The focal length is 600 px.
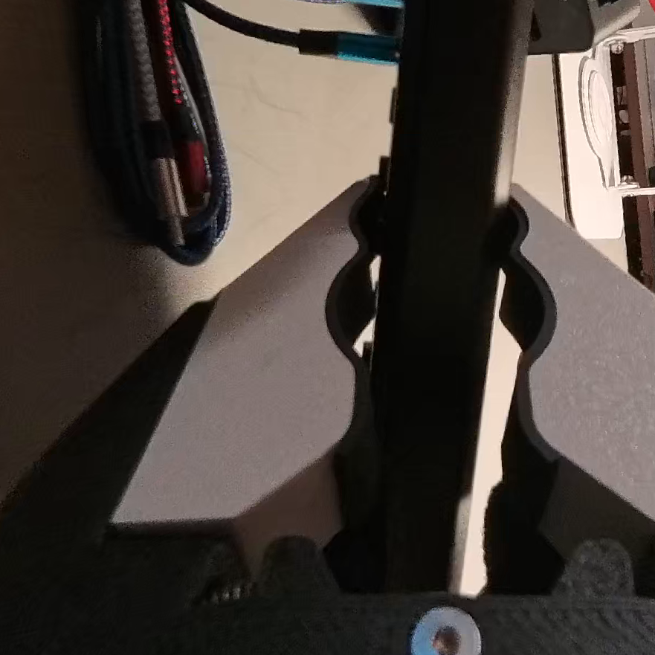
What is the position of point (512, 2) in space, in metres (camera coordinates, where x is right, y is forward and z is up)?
(0.034, 0.097, 0.060)

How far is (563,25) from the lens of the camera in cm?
15.8

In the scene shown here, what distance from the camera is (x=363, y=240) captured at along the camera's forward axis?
112 mm

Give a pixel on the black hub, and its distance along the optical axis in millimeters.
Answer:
[467, 76], 101 millimeters

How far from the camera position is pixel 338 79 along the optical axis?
215 millimetres

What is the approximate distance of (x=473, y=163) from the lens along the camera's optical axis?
0.105m

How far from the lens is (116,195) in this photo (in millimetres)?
153

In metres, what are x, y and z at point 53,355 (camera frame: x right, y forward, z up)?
(-0.056, 0.146, -0.003)

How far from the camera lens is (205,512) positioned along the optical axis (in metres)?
0.072

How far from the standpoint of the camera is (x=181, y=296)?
0.553ft

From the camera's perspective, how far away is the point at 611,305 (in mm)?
88
